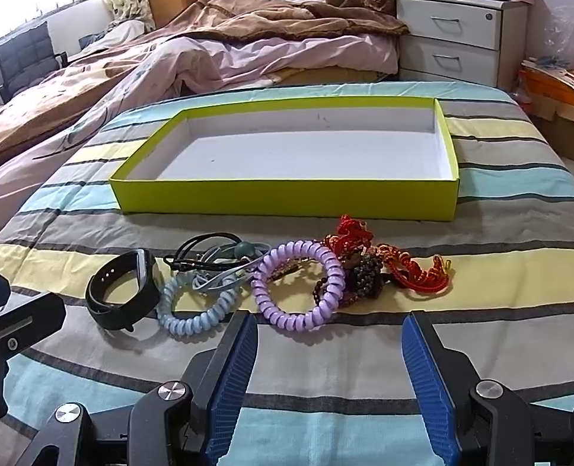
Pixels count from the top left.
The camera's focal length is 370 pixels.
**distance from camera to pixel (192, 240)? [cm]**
Approx. 25.2 centimetres

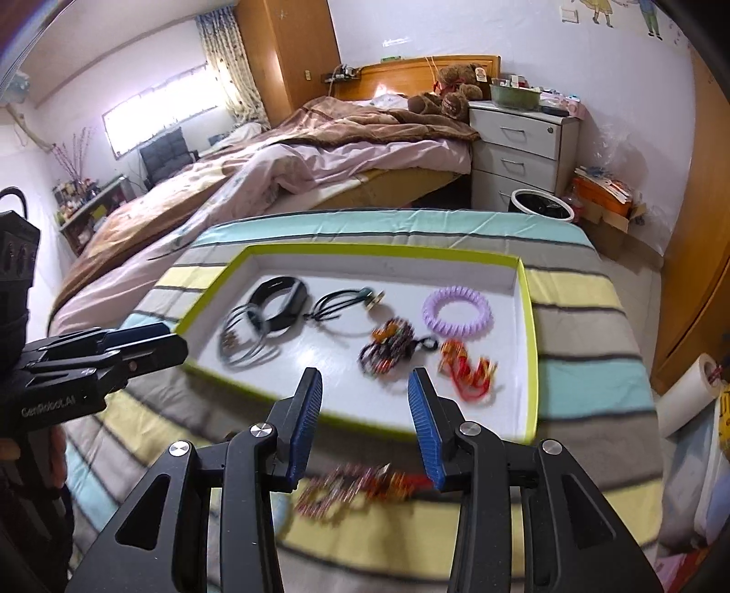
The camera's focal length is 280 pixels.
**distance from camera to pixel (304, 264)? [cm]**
Approx. 28.7 centimetres

